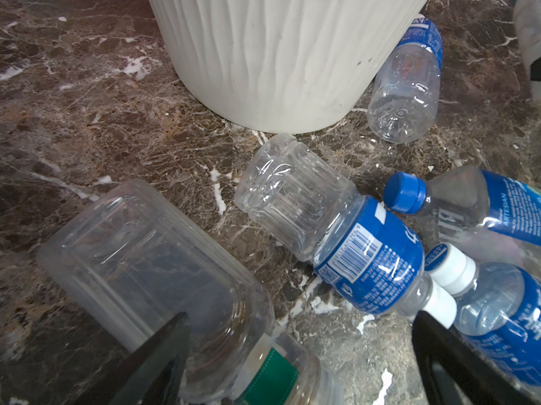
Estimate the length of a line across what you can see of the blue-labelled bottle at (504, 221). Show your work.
Actual size ≈ 6.2 cm
Opposite edges: (493, 261), (517, 181)
Size in pixels = sqrt((517 - 493)^2 + (261 - 181)^2) = 84 px
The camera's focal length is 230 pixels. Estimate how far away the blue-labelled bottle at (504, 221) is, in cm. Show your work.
Depth = focal length * actual size / size in pixels = 230 * 6.2 / 84 = 17.0 cm
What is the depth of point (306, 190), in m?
0.145
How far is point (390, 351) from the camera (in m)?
0.176
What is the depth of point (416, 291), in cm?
15.2
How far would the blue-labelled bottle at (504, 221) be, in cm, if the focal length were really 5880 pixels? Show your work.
Depth = focal length * actual size / size in pixels = 5880 * 6.2 / 84 = 434.0 cm
